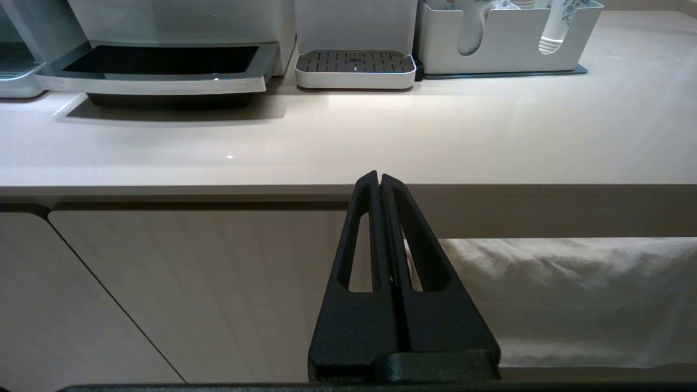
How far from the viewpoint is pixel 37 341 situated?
0.648m

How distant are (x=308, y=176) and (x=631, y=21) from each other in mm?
923

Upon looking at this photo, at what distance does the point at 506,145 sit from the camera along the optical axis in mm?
447

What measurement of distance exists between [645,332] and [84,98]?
1.133m

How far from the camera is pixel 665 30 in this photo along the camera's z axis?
2.582 ft

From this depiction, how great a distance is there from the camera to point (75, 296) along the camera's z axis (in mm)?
537

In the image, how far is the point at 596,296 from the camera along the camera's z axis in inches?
28.60

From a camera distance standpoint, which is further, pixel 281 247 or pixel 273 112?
pixel 273 112

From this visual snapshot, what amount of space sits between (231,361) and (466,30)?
0.736 m

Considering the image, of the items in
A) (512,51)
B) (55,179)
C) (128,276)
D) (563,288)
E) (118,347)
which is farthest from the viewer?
(563,288)

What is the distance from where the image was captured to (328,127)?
1.559 ft

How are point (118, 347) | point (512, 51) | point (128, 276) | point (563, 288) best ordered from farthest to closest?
point (563, 288)
point (118, 347)
point (512, 51)
point (128, 276)

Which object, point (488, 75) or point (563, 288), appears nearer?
point (488, 75)

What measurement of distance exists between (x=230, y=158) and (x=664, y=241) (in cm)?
83.4

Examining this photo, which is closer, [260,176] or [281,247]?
[260,176]

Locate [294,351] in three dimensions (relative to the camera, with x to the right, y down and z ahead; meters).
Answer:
(-0.103, 0.290, 0.672)

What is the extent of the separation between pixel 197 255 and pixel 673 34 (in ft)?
3.419

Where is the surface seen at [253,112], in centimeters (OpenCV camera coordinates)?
(-13.5, -12.3, 50.0)

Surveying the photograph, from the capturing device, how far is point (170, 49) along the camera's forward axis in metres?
0.521

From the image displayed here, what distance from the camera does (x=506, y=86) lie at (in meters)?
0.572

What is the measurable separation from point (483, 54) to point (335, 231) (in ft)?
1.276

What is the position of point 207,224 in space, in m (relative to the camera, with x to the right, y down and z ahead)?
(-0.169, 0.029, 0.421)

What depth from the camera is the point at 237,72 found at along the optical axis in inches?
18.43
